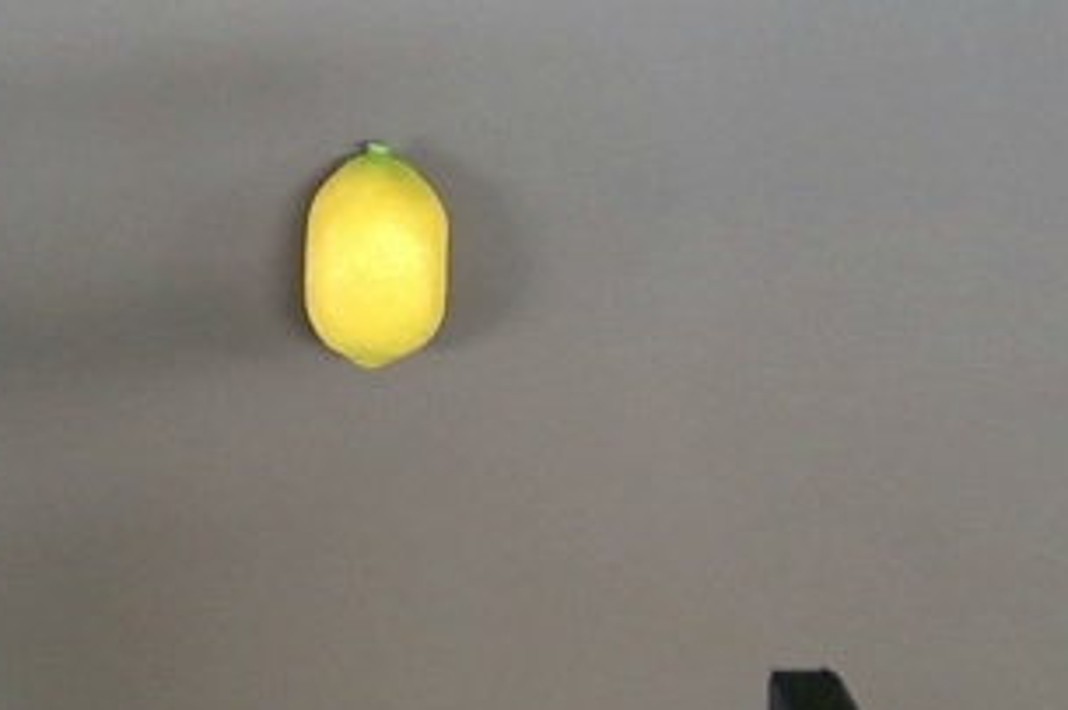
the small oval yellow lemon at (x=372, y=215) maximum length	9 centimetres
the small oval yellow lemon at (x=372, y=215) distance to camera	53 centimetres
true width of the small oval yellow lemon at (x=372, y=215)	6 centimetres
